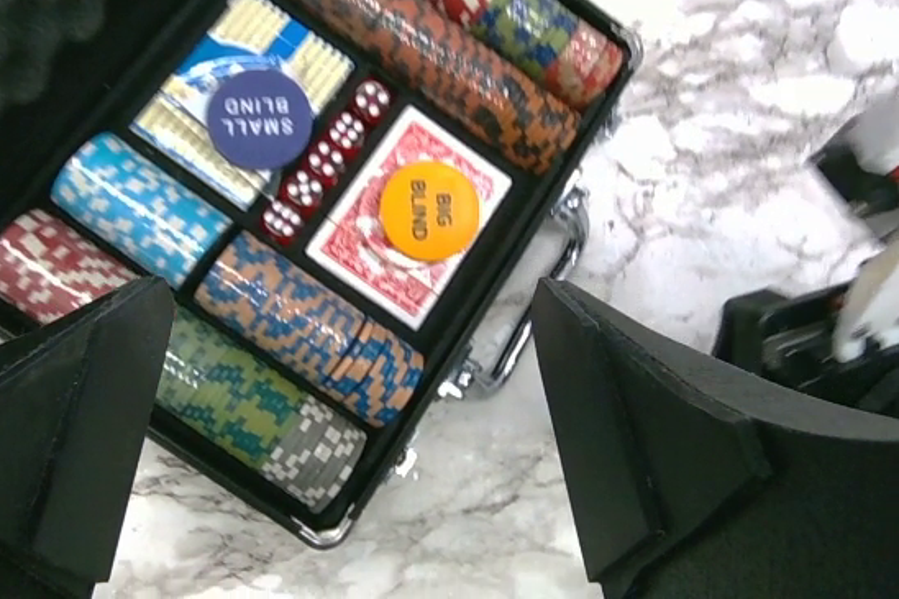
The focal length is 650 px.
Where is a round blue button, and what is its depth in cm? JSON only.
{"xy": [260, 114], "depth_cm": 29.2}
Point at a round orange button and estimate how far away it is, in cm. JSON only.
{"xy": [430, 204], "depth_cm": 30.5}
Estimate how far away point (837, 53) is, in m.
0.41
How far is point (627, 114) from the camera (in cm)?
37.2
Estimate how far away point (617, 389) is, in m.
0.10
